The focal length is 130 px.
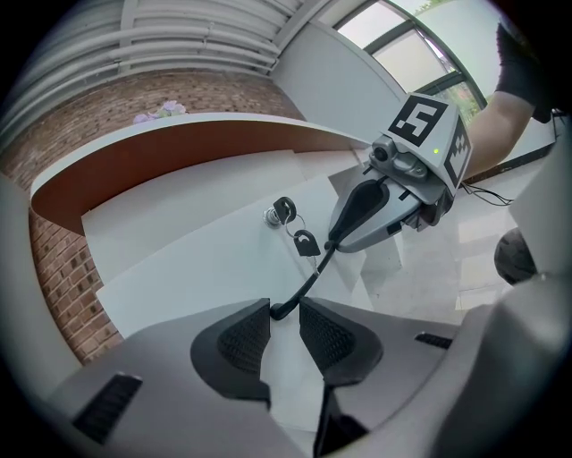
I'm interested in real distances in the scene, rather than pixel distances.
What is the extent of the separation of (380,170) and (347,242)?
0.10 metres

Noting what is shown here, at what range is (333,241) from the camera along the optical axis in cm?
16.5

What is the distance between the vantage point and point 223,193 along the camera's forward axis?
0.512ft

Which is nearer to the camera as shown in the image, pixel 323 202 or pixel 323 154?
pixel 323 202

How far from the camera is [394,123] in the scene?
0.10 m

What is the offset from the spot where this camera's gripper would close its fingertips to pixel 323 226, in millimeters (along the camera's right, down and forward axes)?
(46, -57, 78)

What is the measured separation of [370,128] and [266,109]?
47.30 inches

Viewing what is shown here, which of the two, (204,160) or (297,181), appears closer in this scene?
(204,160)

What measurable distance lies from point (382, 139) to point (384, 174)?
0.04 m

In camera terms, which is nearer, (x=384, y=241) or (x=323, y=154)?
(x=323, y=154)

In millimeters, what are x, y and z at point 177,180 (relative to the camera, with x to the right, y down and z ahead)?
(-122, -55, 123)

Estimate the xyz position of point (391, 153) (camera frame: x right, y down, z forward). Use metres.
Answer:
(0.116, -0.083, 0.115)

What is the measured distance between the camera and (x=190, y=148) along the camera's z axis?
0.365 feet

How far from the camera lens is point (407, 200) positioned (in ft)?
0.35

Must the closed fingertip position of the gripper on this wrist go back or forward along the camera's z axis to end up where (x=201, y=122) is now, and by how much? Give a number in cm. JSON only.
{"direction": "back", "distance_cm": 1.9}

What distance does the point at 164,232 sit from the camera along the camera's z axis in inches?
4.26

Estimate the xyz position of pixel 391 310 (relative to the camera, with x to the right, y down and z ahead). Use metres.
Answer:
(0.485, 0.378, 0.477)

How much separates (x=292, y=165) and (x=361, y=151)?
675 mm

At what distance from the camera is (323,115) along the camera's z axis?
1.44 meters

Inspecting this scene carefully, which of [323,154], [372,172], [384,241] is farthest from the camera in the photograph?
[384,241]

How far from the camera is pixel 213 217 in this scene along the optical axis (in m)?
0.14

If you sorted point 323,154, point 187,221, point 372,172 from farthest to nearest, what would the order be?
point 323,154
point 372,172
point 187,221

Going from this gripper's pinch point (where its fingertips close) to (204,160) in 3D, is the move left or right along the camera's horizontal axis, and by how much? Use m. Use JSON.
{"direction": "left", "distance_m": 0.110}

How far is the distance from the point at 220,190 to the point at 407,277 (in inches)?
35.93

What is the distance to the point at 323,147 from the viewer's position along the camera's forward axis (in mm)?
332

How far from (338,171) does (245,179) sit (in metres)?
0.34

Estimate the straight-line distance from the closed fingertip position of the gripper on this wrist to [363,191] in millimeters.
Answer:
145
